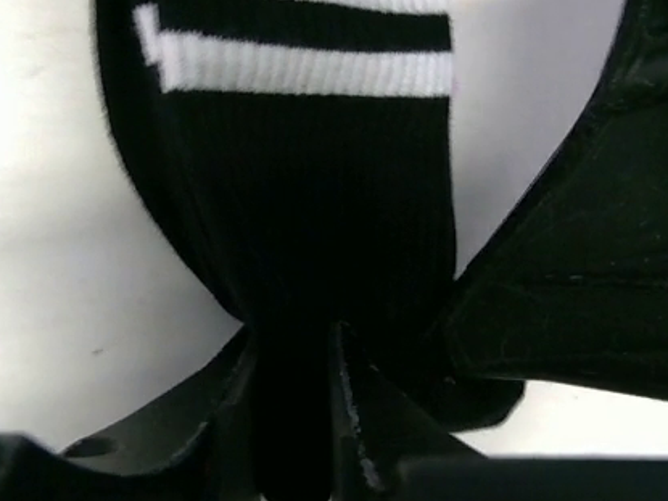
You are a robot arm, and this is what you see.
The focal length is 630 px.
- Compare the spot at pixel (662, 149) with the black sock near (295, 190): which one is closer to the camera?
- Measured from the camera, the closer of the spot at pixel (662, 149) and the black sock near (295, 190) is the spot at pixel (662, 149).
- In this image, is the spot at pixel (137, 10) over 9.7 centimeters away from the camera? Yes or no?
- yes
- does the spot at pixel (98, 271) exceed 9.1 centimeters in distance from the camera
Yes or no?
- yes
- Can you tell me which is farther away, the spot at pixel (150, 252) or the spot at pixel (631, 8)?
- Comparing the spot at pixel (150, 252) with the spot at pixel (631, 8), the object at greater depth is the spot at pixel (150, 252).
